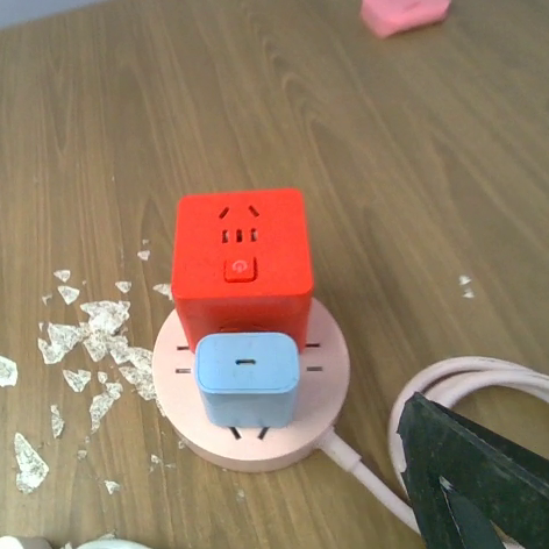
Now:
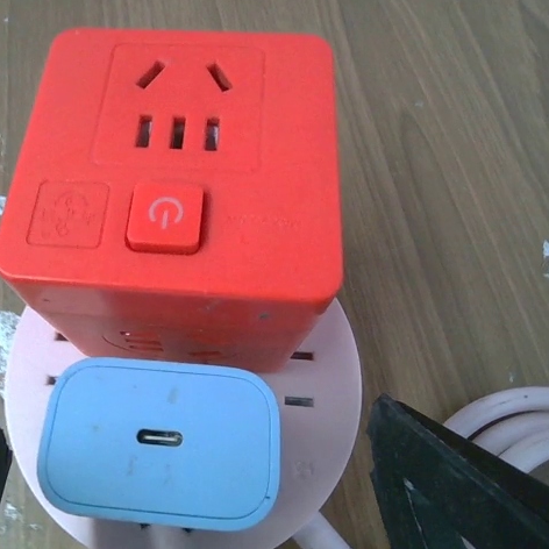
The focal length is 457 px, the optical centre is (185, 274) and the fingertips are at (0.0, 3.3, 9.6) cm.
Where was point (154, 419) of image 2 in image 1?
[242, 354]
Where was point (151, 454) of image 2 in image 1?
[243, 368]
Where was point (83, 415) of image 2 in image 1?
[211, 355]
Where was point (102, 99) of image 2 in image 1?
[205, 225]
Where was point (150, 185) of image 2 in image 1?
[231, 257]
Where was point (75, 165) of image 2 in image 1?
[198, 252]
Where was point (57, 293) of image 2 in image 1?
[197, 303]
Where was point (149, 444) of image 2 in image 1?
[241, 365]
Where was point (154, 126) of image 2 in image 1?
[228, 234]
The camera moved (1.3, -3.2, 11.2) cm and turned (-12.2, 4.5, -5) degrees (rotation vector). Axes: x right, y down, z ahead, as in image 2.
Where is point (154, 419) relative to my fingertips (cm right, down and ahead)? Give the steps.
Match in image 1: (242, 354)
Lens distortion: small
With the camera's turn undone = (242, 354) rotated by (12.2, -4.5, 5) degrees = (202, 259)
Parallax in y = 259 - 419 = -160 px
Pixels from centre = 259 - 274 = -15 px
Depth = (focal length * move down - pixels from centre * move ahead) / parallax = (457 * (-3.2) - (-15) * 11.2) / (-160) = (-1462.4 - (-168)) / (-160) = -1294.4 / (-160) = 8.1 cm
Right of the camera = (x - centre x) * depth / focal length = (154 - 185) * 8.1 / 457 = -0.5 cm
Down from the camera = (y - centre y) * depth / focal length = (419 - 274) * 8.1 / 457 = 2.6 cm
Offset = (right, down, depth) - fingertips = (-0.5, 2.6, 8.1) - (0.0, 3.3, 9.6) = (-0.5, -0.7, -1.5) cm
Would closing now pinch that exact spot? maybe
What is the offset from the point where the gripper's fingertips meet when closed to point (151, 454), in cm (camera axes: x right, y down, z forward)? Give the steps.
Match in image 1: (243, 368)
Lens distortion: small
With the camera's turn undone = (243, 368) rotated by (12.2, -4.5, 5) degrees = (202, 272)
Parallax in y = 272 - 454 = -182 px
Pixels from centre = 272 - 274 = -2 px
Depth = (focal length * move down - pixels from centre * move ahead) / parallax = (457 * (-3.2) - (-2) * 11.2) / (-182) = (-1462.4 - (-22.4)) / (-182) = -1440 / (-182) = 7.9 cm
Right of the camera = (x - centre x) * depth / focal length = (151 - 185) * 7.9 / 457 = -0.6 cm
Down from the camera = (y - centre y) * depth / focal length = (454 - 274) * 7.9 / 457 = 3.1 cm
Offset = (right, down, depth) - fingertips = (-0.6, 3.1, 7.9) - (0.0, 3.3, 9.6) = (-0.6, -0.2, -1.7) cm
Would closing now pinch that exact spot? yes
